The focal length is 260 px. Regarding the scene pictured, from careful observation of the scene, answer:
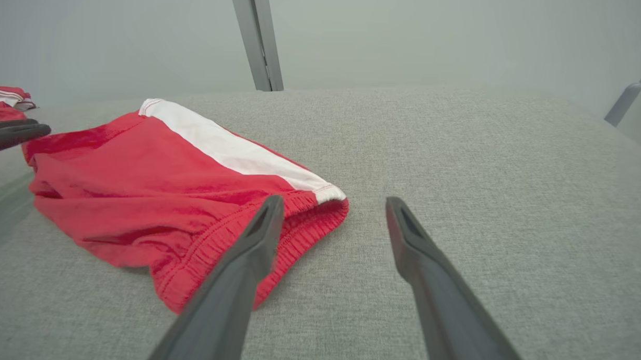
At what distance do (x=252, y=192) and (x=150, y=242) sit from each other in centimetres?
7.3

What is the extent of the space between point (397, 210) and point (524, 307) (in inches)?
4.84

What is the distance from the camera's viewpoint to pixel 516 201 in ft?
0.659

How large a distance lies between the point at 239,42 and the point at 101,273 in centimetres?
58.7

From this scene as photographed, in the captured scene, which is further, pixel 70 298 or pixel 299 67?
pixel 299 67

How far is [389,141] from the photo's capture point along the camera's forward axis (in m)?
0.265

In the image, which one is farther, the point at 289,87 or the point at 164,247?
the point at 289,87

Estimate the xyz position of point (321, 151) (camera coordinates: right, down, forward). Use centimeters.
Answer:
(0.1, -2.9, 25.8)

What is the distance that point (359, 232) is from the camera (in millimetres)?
189

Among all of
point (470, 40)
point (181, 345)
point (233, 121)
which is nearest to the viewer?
point (181, 345)

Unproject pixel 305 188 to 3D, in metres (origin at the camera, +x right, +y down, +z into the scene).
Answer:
(-0.011, 0.006, 0.198)

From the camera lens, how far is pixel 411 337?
141 mm

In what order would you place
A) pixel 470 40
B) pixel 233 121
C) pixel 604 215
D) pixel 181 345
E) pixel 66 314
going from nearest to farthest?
pixel 181 345 → pixel 66 314 → pixel 604 215 → pixel 233 121 → pixel 470 40

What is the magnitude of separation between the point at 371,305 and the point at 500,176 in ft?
0.539

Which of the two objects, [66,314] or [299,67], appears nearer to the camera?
[66,314]

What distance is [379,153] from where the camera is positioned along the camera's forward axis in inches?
9.90

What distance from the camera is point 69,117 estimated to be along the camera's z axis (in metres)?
0.370

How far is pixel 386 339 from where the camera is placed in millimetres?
141

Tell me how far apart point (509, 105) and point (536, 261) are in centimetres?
23.3

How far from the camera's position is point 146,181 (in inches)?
8.51

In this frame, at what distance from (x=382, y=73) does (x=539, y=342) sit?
62.5 centimetres

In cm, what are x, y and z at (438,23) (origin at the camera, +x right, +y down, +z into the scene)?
(26.2, -35.0, 56.4)

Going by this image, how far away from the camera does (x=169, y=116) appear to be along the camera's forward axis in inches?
11.55
